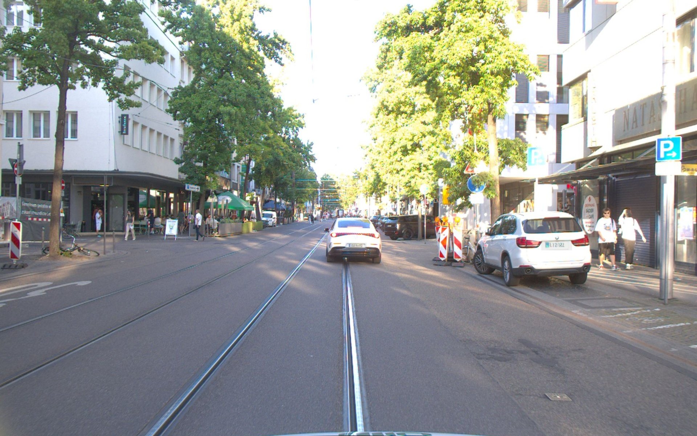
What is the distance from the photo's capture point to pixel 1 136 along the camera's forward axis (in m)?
23.8

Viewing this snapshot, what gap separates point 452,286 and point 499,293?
4.32ft

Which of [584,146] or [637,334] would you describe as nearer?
[637,334]

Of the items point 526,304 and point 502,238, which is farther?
point 502,238

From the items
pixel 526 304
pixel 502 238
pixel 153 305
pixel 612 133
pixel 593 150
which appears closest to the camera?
pixel 153 305

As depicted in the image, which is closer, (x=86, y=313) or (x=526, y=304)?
(x=86, y=313)

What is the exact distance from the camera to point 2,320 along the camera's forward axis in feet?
27.7

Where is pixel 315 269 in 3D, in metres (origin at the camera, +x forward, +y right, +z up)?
(17.00, -1.13, -1.50)

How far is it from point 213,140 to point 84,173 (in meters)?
8.49

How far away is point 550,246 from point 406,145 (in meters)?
27.2

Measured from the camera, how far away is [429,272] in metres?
16.9

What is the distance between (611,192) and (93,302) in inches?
680

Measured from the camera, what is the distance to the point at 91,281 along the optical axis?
13.3 metres

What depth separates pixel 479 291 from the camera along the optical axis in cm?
1266

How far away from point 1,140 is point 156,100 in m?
19.9

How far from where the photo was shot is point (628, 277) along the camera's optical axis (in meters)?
15.1

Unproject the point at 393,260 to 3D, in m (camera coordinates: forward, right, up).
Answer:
(20.76, 1.39, -1.56)

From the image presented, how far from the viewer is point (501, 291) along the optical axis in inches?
509

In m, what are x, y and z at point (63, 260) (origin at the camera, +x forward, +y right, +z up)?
(19.63, -9.75, -1.46)

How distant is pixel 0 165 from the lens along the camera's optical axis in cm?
2377

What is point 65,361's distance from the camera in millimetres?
6207

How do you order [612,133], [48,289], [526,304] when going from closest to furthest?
1. [526,304]
2. [48,289]
3. [612,133]

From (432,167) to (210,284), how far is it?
29449mm
